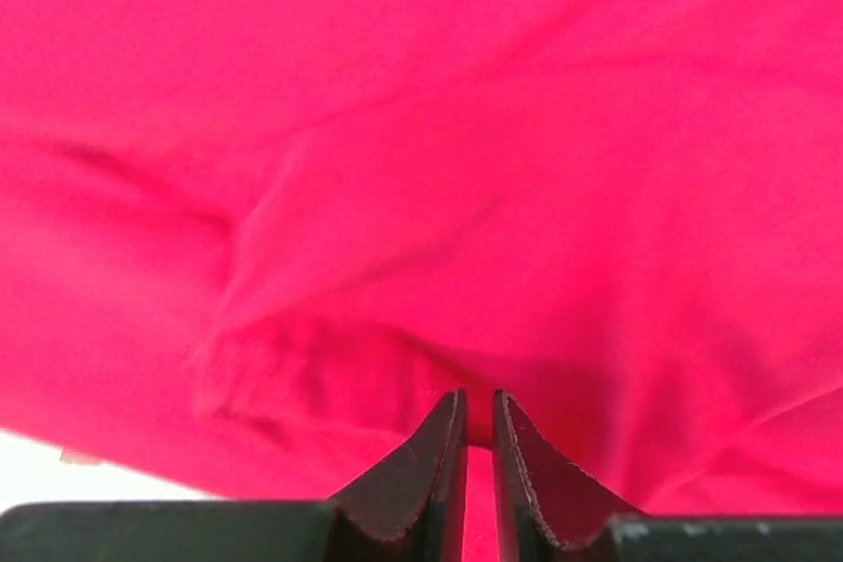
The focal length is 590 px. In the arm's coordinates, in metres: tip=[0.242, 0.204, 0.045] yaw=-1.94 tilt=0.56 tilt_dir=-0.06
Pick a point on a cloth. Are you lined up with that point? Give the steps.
Cloth: at (304, 201)
Going straight down, the gripper lands at: (493, 370)
Gap right in the picture ≈ -0.048 m
Gap up in the picture ≈ 0.049 m
Picture right, in the arm's axes = (cos(yaw), sin(yaw)) = (cos(-1.94), sin(-1.94)) = (-0.361, -0.933)
Picture up, in the arm's axes = (-sin(yaw), cos(yaw)) = (0.933, -0.361)
Move = gap right × picture right + gap up × picture up = -0.048 × (-0.361, -0.933) + 0.049 × (0.933, -0.361) = (0.063, 0.027) m
Target = tip + move = (0.242, 0.204) + (0.063, 0.027) = (0.305, 0.231) m
Distance to move = √(0.063² + 0.027²) = 0.069 m
Lined up (within 0.02 m)? 0.069 ≥ 0.02, so no
